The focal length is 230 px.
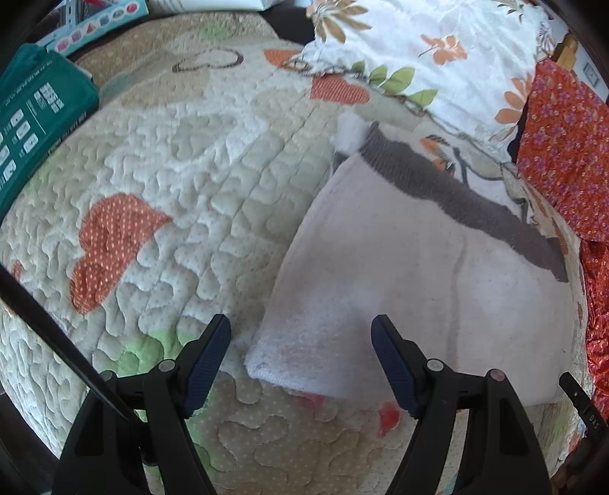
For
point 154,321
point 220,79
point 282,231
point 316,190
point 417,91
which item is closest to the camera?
point 154,321

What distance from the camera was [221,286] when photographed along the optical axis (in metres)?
0.132

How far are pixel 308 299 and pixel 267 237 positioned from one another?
0.054m

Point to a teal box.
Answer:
(34,114)

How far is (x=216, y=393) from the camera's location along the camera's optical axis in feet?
0.332

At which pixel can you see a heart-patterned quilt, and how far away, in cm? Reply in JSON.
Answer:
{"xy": [190, 190], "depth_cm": 15.1}

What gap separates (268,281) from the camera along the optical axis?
141 mm

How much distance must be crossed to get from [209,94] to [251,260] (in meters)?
0.208

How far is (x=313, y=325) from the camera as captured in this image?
12.0cm

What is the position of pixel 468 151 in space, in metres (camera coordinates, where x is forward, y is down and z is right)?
(0.266, -0.159, 0.257)

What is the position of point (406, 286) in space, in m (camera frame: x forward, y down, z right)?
(0.139, 0.020, 0.068)

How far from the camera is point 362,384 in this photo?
11.2cm

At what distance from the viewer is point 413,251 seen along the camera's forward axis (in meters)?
0.148

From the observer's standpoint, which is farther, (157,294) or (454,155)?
(454,155)

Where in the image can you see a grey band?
[457, 198]

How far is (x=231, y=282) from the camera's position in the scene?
13.4 cm

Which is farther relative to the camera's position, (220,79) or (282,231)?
(220,79)

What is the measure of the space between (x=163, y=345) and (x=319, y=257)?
0.103m

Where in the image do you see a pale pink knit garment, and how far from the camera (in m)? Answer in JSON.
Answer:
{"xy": [400, 274], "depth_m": 0.141}

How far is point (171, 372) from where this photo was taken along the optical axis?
6.6cm

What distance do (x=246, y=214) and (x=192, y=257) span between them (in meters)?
0.049
